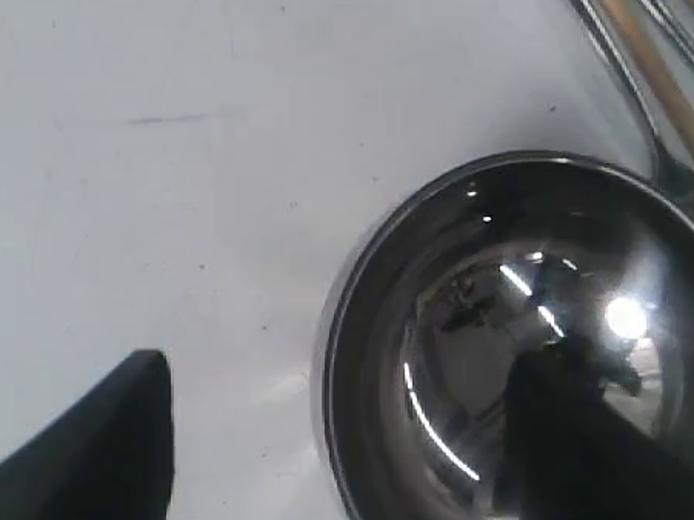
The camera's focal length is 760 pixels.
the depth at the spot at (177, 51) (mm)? 243 millimeters
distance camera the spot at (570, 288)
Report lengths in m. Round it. 0.23 meters
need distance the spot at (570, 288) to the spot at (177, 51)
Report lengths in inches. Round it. 6 inches
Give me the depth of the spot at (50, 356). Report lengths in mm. 224 millimeters
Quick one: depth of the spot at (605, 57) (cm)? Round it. 28 centimeters
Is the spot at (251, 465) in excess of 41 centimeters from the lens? No
